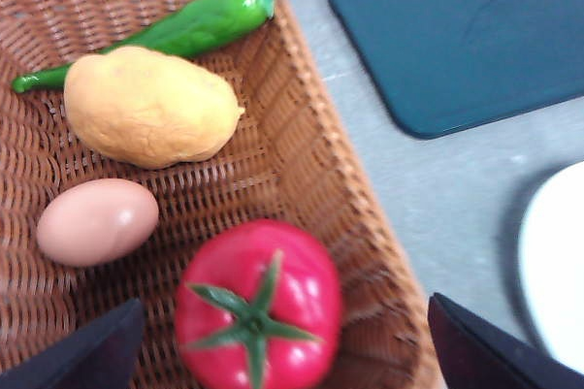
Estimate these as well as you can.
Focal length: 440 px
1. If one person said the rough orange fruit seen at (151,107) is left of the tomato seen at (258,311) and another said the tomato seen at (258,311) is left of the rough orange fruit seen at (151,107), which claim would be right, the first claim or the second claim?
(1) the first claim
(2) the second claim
1
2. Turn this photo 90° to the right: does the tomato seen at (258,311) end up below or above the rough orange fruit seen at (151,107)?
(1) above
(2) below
2
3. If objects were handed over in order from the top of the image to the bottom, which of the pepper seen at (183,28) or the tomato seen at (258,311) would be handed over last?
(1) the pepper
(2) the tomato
2
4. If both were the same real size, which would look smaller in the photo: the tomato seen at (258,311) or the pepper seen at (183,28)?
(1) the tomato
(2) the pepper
2
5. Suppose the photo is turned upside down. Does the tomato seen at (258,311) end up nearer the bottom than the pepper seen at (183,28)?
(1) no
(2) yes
1
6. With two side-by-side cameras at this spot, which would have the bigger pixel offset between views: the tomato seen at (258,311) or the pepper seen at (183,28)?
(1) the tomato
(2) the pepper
1
